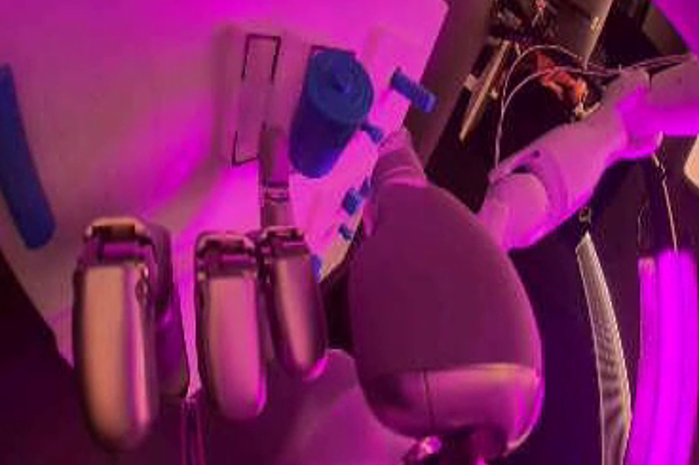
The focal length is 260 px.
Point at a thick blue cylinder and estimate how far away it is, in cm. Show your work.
Pixel: (337, 93)
Edges: (298, 105), (361, 123)
Apparent size = √((361 - 298)² + (123 - 105)²) = 66 px
Physical size ≈ 3.3 cm
Depth = focal length × physical size / apparent size = 260 × 3.3 / 66 = 13.0 cm
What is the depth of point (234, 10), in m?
0.090
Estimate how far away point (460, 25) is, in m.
0.329
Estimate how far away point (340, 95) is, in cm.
12.4
